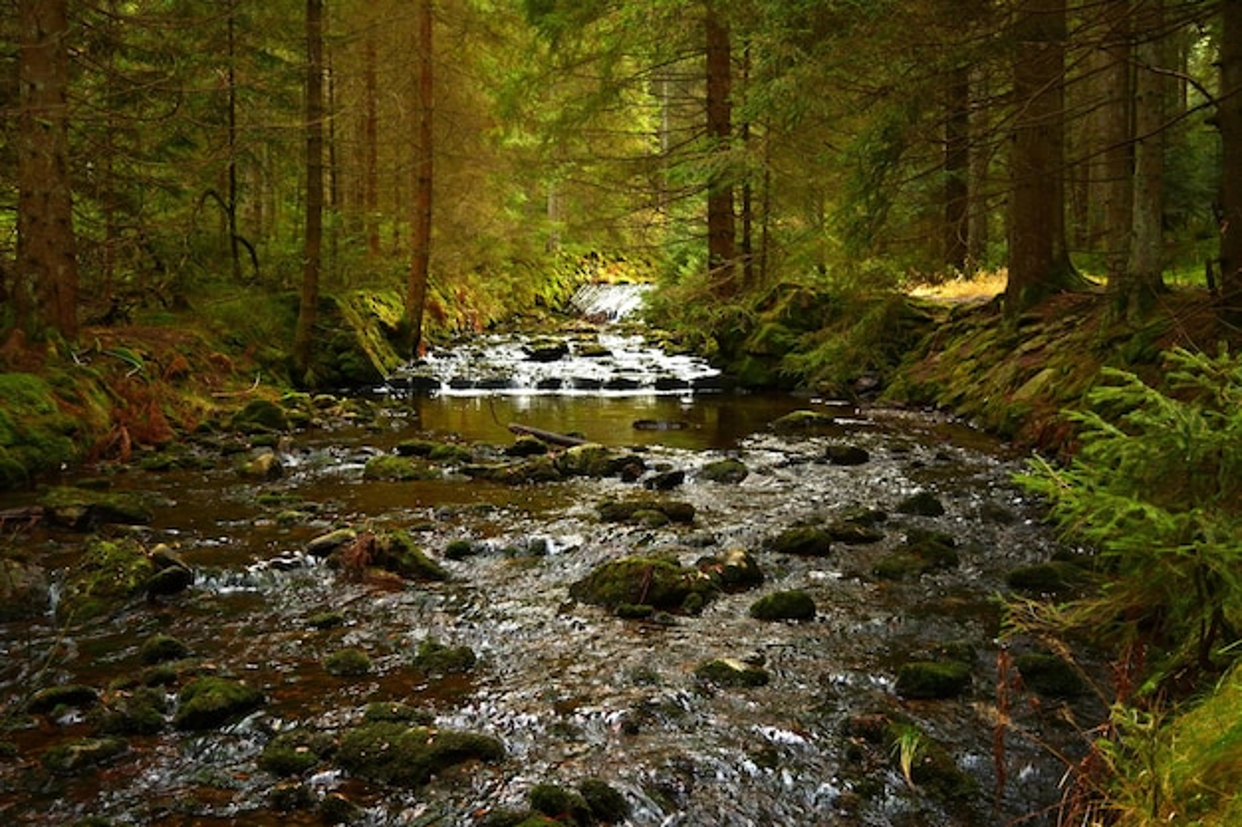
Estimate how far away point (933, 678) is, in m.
4.56
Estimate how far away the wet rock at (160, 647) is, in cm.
494.5
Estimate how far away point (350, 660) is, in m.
4.87
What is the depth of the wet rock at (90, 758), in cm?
384.6
